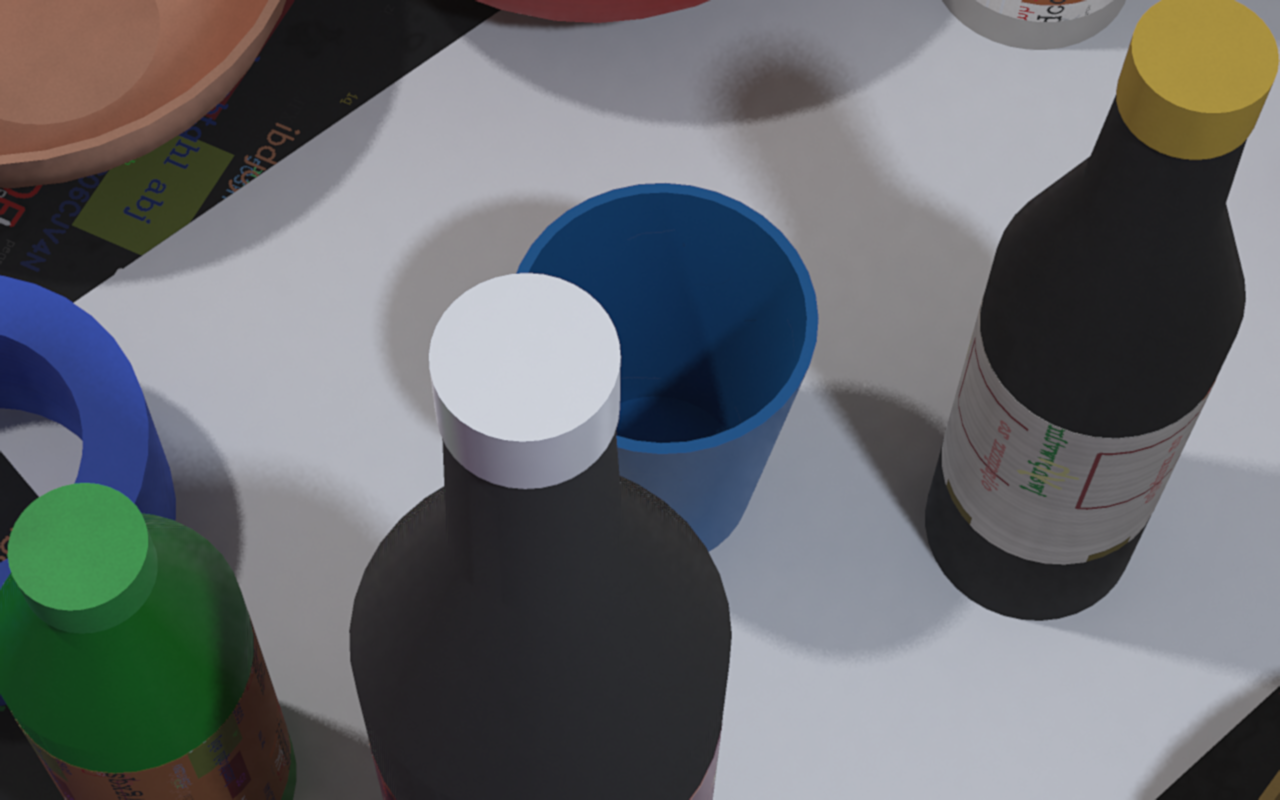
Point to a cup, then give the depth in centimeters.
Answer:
(691, 336), 68.8 centimeters

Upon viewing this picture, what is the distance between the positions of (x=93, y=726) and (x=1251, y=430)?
1.153ft

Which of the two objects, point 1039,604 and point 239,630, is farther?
point 1039,604

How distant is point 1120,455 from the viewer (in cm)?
59.5

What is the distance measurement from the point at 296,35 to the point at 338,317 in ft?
0.34

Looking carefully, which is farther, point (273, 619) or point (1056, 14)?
point (1056, 14)

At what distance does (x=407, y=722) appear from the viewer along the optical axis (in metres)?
0.47

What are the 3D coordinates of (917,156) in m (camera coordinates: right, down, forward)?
(0.086, -0.076, 0.760)

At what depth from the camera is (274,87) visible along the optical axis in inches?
30.28

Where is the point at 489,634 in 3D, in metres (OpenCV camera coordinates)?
(-0.027, 0.042, 0.439)

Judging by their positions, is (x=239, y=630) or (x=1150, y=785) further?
(x=1150, y=785)

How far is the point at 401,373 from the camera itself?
722 millimetres

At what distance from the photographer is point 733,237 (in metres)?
0.65

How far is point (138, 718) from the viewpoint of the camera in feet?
1.81

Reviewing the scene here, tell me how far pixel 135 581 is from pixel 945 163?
33.0 centimetres

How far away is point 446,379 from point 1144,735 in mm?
351

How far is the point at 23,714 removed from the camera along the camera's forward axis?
21.89 inches

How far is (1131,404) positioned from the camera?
571 millimetres
